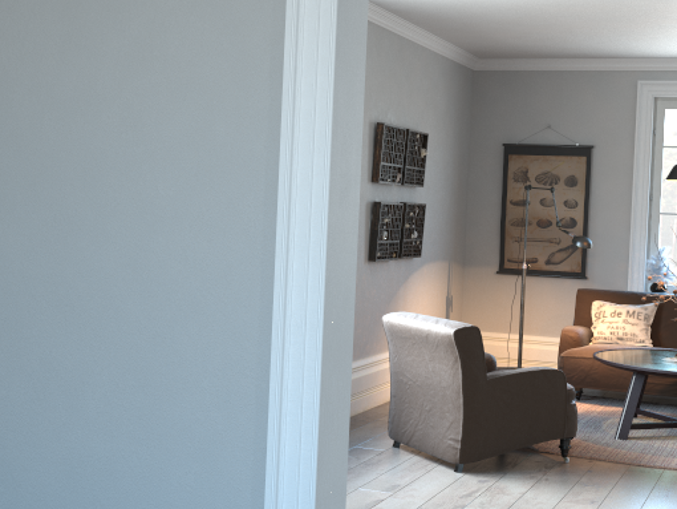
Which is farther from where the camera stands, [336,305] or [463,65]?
[463,65]

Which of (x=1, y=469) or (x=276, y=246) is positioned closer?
(x=276, y=246)

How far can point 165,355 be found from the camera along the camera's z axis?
327cm

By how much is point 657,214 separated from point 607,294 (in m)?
0.95

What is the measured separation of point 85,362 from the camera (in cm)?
336

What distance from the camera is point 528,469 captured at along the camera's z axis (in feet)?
21.2

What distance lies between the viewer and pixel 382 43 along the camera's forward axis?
26.8 feet

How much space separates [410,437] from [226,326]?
368 centimetres

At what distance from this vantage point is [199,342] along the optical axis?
323 centimetres

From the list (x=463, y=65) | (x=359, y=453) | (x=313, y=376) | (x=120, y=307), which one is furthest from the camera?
(x=463, y=65)

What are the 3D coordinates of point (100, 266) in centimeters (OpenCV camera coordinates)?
(-67, 3, 334)

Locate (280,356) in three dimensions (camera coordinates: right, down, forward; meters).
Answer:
(-0.15, 0.27, 3.09)

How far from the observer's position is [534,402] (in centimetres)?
647

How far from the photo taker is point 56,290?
11.1ft

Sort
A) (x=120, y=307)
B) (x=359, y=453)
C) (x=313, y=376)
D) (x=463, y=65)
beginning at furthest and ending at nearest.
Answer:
(x=463, y=65) > (x=359, y=453) > (x=120, y=307) > (x=313, y=376)

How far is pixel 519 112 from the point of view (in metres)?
10.2

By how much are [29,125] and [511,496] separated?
3.37 meters

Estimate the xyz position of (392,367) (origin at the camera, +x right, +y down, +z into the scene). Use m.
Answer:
(0.32, 0.66, 6.92)

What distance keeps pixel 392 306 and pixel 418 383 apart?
6.70 ft

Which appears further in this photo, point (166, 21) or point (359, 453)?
point (359, 453)

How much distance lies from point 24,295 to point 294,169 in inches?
36.9

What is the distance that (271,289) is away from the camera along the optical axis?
3.14 metres

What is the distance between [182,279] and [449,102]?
6741 mm
